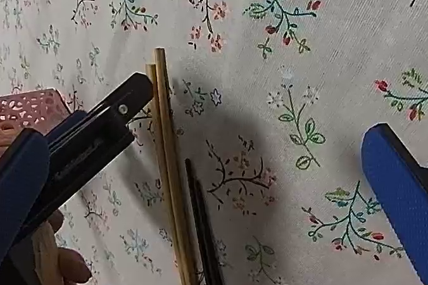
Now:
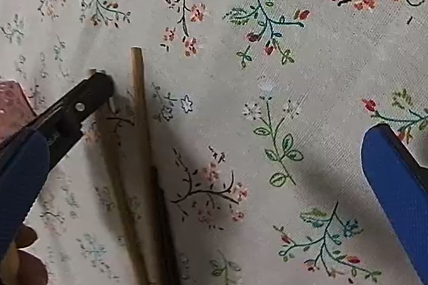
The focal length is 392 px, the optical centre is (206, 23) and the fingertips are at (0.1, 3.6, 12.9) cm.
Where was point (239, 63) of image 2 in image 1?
[260, 55]
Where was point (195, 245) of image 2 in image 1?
[231, 232]
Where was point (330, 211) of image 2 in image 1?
[352, 190]
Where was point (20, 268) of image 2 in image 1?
[58, 269]
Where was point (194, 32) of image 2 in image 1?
[217, 29]
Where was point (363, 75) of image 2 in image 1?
[373, 58]
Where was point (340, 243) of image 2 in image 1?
[364, 220]
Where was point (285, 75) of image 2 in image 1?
[302, 63]
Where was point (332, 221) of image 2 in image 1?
[355, 200]
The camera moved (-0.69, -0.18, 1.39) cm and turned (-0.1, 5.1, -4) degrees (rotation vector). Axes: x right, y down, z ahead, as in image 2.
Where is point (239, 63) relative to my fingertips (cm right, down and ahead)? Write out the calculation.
Match in image 1: (260, 55)
Lens distortion: too large to triangulate
Estimated depth: about 18.7 cm
Right of the camera = (x - centre x) * depth / focal length = (239 - 206) * 18.7 / 392 = 1.6 cm
Down from the camera = (y - centre y) * depth / focal length = (63 - 23) * 18.7 / 392 = 1.9 cm
Offset = (right, down, depth) - fingertips = (1.6, 1.9, 18.7) - (0.1, 3.6, 12.9) = (1.5, -1.7, 5.8) cm
Would the fingertips close on that exact spot? no
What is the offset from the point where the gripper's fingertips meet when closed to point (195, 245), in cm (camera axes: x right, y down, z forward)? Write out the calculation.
Match in image 1: (231, 232)
Lens distortion: too large to triangulate
Estimated depth: about 21.0 cm
Right of the camera: about -0.7 cm
Down from the camera: about 13.5 cm
Offset = (right, down, depth) - fingertips = (-0.7, 13.5, 21.0) - (0.1, 3.6, 12.9) = (-0.8, 9.9, 8.1) cm
Would the fingertips close on that exact spot? no
